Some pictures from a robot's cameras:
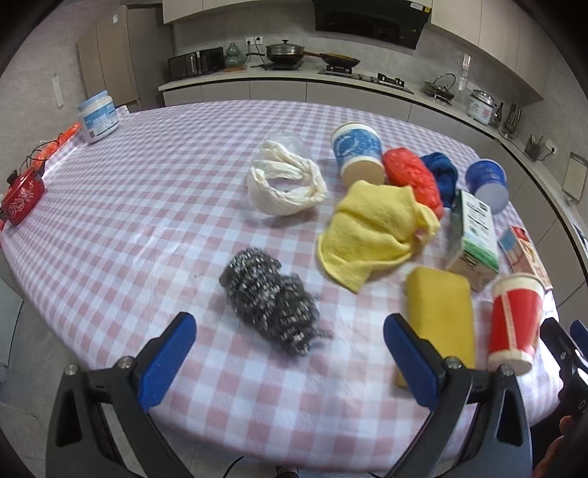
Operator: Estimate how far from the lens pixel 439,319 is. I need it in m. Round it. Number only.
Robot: 0.13
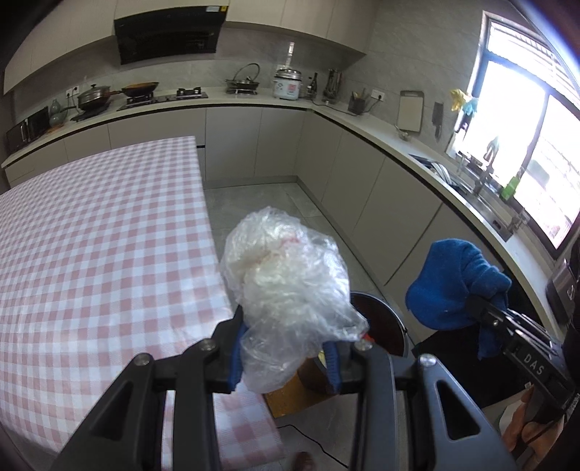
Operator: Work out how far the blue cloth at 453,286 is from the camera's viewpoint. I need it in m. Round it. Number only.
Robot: 0.17
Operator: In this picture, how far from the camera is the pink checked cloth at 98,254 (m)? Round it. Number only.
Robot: 0.22
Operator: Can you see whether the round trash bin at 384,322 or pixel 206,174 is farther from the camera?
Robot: pixel 206,174
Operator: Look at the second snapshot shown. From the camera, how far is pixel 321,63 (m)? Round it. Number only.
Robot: 1.68
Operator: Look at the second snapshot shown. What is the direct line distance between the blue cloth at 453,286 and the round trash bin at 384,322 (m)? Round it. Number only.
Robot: 0.36
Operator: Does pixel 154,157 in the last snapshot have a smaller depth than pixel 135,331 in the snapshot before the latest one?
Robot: no
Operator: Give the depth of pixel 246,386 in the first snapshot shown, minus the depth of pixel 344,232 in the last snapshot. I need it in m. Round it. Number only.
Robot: -1.44
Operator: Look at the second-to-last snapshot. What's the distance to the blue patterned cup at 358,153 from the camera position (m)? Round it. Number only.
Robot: 0.22
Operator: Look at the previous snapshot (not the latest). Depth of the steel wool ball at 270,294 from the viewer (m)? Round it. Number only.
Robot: 0.14
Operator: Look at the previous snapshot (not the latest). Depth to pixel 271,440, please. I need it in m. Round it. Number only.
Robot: 0.10
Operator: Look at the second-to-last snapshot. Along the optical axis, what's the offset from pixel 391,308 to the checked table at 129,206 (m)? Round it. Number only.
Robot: 0.07
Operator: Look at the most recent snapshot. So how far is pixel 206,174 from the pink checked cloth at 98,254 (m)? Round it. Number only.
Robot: 1.65
